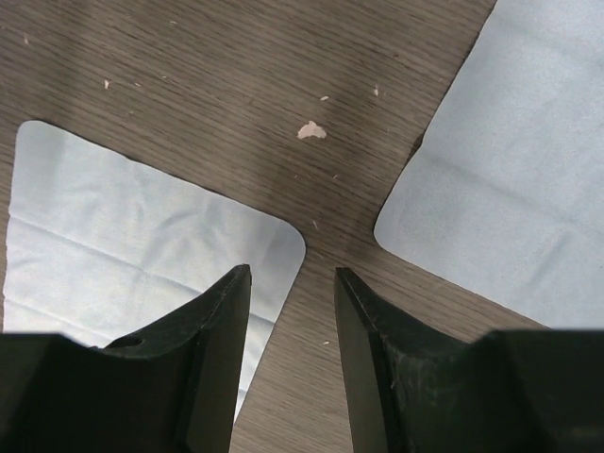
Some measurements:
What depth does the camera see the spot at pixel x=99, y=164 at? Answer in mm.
157
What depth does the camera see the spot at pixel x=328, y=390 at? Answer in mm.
184
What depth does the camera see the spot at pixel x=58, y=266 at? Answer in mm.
180
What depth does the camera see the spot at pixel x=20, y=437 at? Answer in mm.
31
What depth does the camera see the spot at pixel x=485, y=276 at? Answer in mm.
151
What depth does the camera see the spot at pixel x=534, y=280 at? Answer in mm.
148
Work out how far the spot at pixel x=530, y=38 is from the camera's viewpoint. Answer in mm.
119
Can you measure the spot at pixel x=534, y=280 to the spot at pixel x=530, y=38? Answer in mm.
90
